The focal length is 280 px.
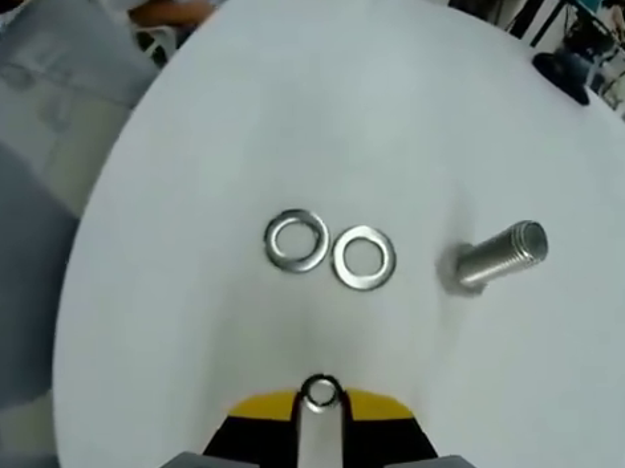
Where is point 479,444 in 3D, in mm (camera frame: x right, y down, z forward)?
(103, 123, 111)

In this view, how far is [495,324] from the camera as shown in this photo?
5.36 inches

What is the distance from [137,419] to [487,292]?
8.88 inches

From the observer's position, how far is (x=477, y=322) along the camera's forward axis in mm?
137

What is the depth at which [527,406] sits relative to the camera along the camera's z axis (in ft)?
0.38

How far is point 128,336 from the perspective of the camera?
0.436ft

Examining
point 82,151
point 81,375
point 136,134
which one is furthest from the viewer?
point 82,151

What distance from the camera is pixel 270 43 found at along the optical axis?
0.708 ft

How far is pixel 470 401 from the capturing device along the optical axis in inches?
4.78

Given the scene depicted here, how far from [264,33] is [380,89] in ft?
0.44

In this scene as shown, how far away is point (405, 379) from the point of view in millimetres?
127

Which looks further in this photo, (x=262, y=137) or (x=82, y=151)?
(x=82, y=151)

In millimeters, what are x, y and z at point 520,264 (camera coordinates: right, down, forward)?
(85, 10, 92)

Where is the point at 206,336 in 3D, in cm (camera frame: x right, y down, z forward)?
(-5.7, 5.3, 13.5)

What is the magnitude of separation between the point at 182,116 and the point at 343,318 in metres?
0.18

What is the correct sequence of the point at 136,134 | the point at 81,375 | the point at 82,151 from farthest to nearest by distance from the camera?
the point at 82,151, the point at 136,134, the point at 81,375

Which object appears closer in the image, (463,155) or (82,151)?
(463,155)

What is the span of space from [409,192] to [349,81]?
104 mm

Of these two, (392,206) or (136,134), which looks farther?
(136,134)

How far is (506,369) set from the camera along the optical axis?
12.7 cm

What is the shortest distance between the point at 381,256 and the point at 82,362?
8.04 inches

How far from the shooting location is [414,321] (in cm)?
13.8

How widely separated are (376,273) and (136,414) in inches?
6.51
